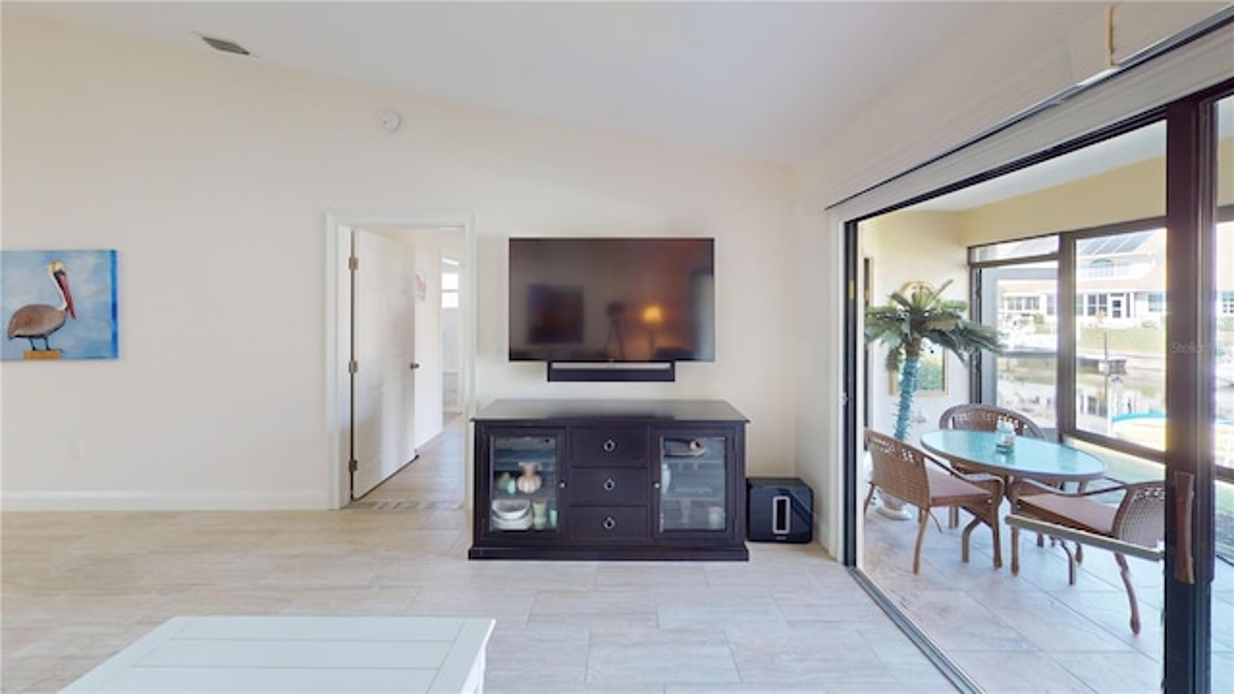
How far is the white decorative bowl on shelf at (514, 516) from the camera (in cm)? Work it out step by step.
Endpoints: (491, 514), (532, 514)
Real span ≈ 23.9 cm
Span in pixels = 532 − 491 = 41 px
Focal length ≈ 520 px
Depth = focal length × real span / span in pixels = 520 × 23.9 / 41 = 303.1 cm
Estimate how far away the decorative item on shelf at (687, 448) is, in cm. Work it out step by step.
Endpoints: (662, 447), (707, 448)
Real span ≈ 26.3 cm
Span in pixels = √((707 − 662)² + (448 − 447)²) = 45 px
Depth = focal length × real span / span in pixels = 520 × 26.3 / 45 = 303.9 cm
